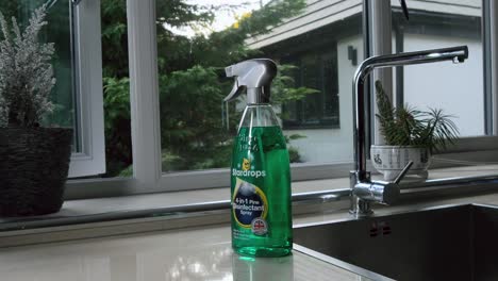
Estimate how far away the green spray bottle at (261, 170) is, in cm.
80.6
